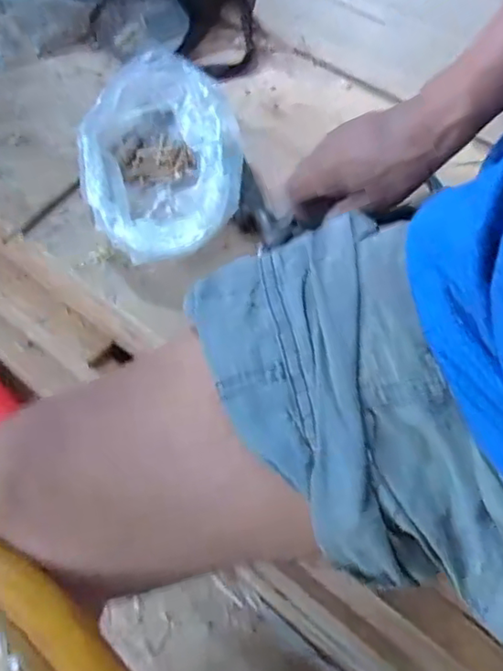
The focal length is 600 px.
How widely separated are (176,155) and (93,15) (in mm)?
217

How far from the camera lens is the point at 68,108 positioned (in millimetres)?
565

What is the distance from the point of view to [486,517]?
0.297 meters

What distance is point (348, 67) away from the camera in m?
0.604

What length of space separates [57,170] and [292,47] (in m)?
0.294

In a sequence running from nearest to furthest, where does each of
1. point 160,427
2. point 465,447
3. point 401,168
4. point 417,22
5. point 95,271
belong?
point 465,447
point 160,427
point 401,168
point 95,271
point 417,22

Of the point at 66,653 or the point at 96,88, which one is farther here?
the point at 96,88

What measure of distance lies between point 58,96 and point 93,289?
0.245m

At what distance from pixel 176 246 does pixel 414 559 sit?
258mm

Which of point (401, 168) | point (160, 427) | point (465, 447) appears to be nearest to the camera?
point (465, 447)

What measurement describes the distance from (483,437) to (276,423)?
10.0 cm

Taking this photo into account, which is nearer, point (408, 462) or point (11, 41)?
point (408, 462)

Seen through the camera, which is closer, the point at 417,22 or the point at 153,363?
the point at 153,363

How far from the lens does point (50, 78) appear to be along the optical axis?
582 millimetres

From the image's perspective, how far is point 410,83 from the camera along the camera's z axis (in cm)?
58.8

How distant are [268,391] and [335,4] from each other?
451 millimetres

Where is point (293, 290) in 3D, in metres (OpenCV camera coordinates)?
(0.023, -0.026, 0.335)

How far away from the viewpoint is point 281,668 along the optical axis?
23.08 inches

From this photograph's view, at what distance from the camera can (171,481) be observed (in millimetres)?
327

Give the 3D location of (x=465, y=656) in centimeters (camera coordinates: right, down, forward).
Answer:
(14.4, 21.3, 43.2)

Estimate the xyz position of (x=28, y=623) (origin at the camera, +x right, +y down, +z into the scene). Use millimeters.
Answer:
(-110, 140, 314)

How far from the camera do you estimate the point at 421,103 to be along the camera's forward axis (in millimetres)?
381

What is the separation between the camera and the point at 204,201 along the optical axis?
1.488ft
